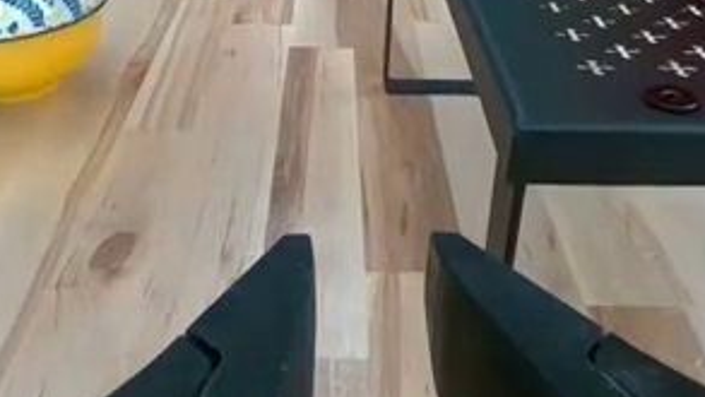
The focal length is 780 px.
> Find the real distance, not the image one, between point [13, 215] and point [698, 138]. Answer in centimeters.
31.8 cm.
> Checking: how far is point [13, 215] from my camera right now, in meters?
0.363 m.
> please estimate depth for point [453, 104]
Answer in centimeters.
46.5 cm.
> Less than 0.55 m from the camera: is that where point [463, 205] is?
Yes.
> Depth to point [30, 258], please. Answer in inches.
13.3 in.
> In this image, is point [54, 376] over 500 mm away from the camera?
No.
